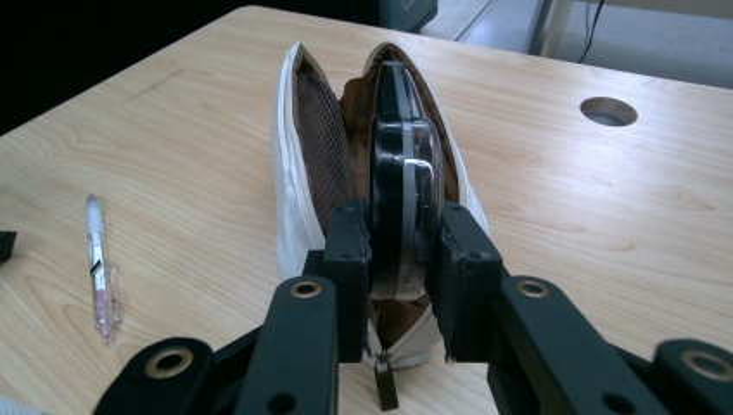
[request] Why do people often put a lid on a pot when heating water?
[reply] A lid keeps heat in, so the water boils faster.
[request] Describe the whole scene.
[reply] A black two-fingered gripper reaches over a light wooden desk toward an open white zip pouch with a brown lining. A black object with a clear part is between its fingers, at the pouch opening. A pen lies on the left of the desk, and there is a round hole in the desktop at the upper right.
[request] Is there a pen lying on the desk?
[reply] Yes, a pen is lying on the left side of the desk.
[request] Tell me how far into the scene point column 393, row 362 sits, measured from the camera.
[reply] 20.3 cm
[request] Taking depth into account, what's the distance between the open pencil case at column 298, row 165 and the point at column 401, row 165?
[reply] 8.1 cm
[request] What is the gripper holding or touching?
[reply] It appears to be holding a black object with a clear, shiny part.
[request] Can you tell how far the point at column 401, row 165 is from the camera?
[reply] 8.8 cm
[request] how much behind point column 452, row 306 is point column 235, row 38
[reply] 44.5 cm
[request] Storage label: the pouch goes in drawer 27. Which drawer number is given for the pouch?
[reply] Drawer 27.
